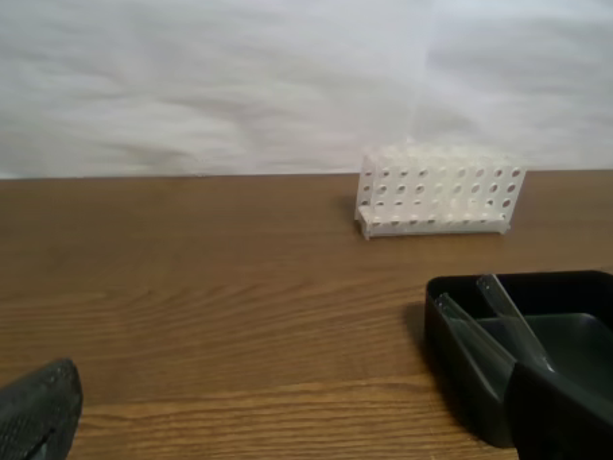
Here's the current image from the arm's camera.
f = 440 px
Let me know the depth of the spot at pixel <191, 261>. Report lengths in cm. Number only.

44

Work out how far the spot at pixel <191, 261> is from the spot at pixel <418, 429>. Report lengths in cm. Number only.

26

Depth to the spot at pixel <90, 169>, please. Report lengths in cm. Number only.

59

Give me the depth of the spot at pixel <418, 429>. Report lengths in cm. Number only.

29

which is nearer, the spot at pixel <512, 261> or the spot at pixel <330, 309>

spot at pixel <330, 309>

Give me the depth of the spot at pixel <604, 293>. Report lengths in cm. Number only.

39

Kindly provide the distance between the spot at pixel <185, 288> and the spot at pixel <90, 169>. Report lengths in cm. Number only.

30

